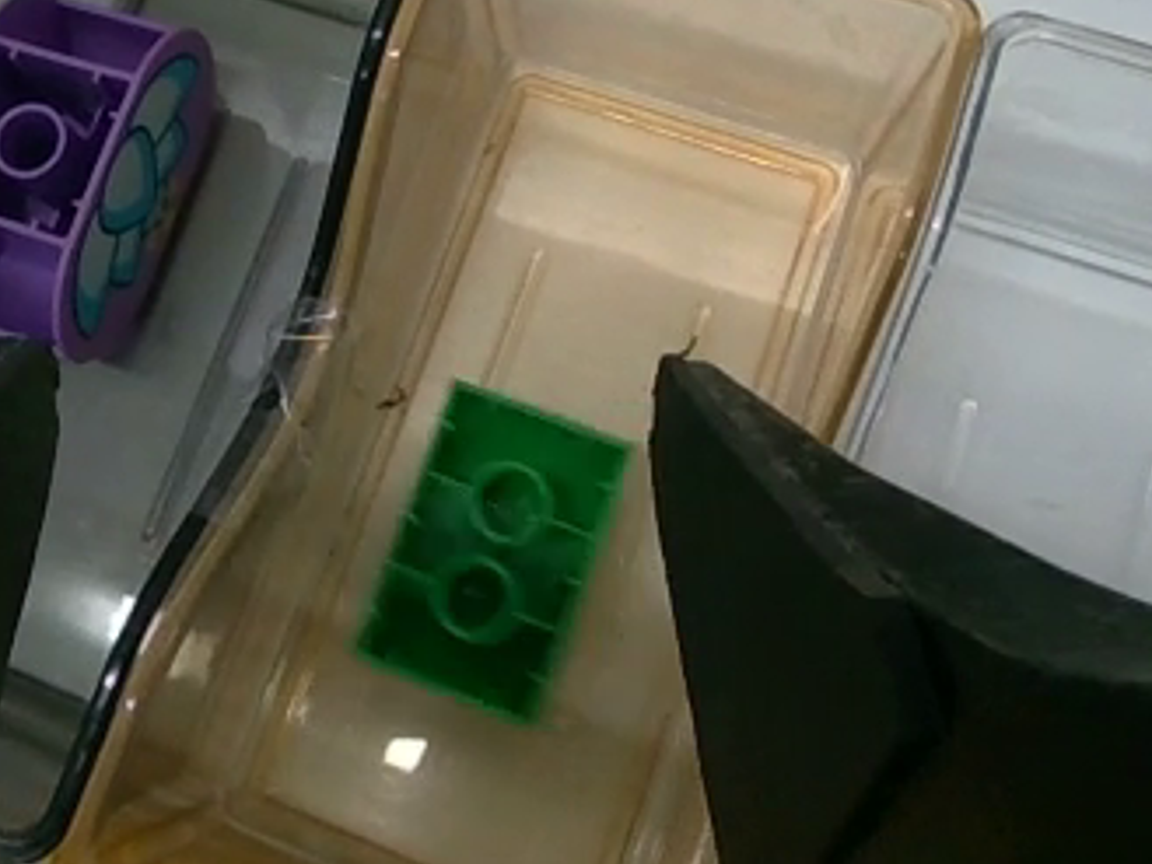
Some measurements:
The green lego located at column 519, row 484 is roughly 3.2 centimeters across.
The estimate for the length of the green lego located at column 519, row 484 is 4.8 centimeters.
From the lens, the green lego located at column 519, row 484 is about 23.0 centimeters away.
